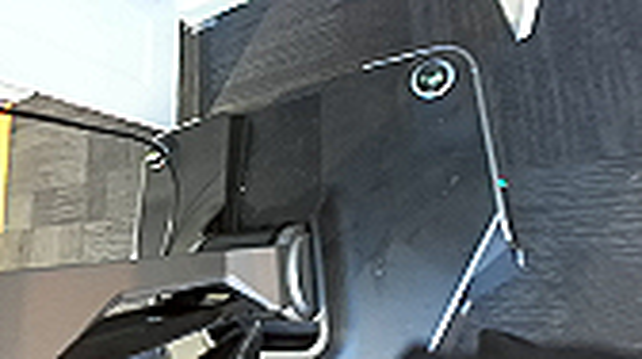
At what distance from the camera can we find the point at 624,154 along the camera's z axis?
58.2 centimetres

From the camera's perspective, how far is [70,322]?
21.6 cm

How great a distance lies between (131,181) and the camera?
1.143 metres

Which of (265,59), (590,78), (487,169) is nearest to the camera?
(487,169)

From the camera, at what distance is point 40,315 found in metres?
0.205

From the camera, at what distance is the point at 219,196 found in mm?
611

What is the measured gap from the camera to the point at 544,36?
66.8 centimetres

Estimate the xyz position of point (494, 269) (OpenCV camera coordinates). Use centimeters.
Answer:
(23.4, 11.1, 42.5)

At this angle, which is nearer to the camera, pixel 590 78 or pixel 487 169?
pixel 487 169

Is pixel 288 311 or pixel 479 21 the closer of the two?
pixel 288 311

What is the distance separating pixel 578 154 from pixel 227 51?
37.31 inches

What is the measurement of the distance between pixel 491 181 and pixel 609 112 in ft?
1.282

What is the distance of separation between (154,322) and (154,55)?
87.6 centimetres

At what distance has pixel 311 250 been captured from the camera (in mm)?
465

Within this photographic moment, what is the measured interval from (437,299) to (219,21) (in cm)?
106.3

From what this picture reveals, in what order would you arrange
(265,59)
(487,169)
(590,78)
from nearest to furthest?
1. (487,169)
2. (590,78)
3. (265,59)

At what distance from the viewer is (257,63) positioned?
38.87 inches

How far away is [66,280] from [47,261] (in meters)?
1.410

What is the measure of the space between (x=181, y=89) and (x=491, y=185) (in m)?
1.014

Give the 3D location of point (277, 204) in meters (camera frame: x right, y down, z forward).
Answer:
(-0.061, 0.038, 0.585)

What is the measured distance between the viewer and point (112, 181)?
47.01 inches

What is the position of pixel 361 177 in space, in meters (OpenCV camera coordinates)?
(0.073, -0.007, 0.496)

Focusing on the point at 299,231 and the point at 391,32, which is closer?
the point at 299,231
